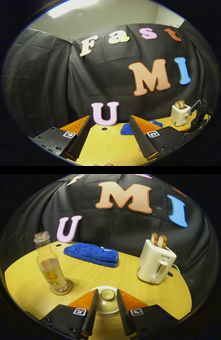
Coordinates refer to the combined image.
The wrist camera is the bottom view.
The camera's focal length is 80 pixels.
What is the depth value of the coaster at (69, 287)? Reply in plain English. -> The coaster at (69, 287) has a depth from the camera of 20.7 centimetres.
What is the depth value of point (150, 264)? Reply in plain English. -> Point (150, 264) has a depth from the camera of 24.5 centimetres.
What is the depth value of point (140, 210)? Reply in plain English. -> Point (140, 210) has a depth from the camera of 36.5 centimetres.
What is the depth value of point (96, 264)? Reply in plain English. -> Point (96, 264) has a depth from the camera of 37.8 centimetres.
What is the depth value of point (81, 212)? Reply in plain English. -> Point (81, 212) has a depth from the camera of 47.3 centimetres.
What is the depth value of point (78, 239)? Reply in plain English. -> Point (78, 239) has a depth from the camera of 62.8 centimetres.
